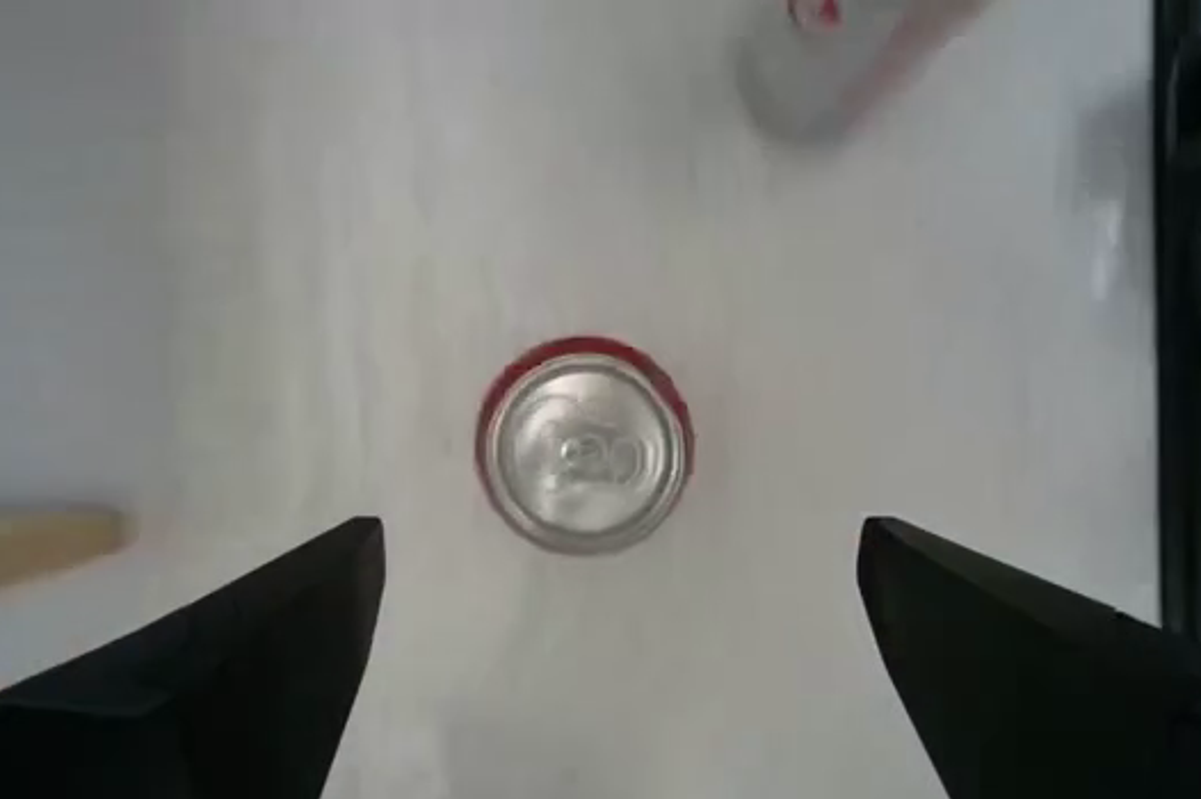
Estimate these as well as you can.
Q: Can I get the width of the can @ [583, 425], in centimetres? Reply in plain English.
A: To grasp the can @ [583, 425], the gripper must open about 10 cm.
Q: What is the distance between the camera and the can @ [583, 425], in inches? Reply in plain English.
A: The range from the camera to the can @ [583, 425] is 13 in.
